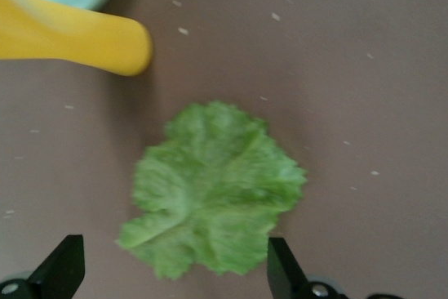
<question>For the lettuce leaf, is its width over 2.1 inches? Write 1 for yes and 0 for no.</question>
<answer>1</answer>
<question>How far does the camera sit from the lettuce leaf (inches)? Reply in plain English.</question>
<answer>Estimated at 9.0 inches.</answer>
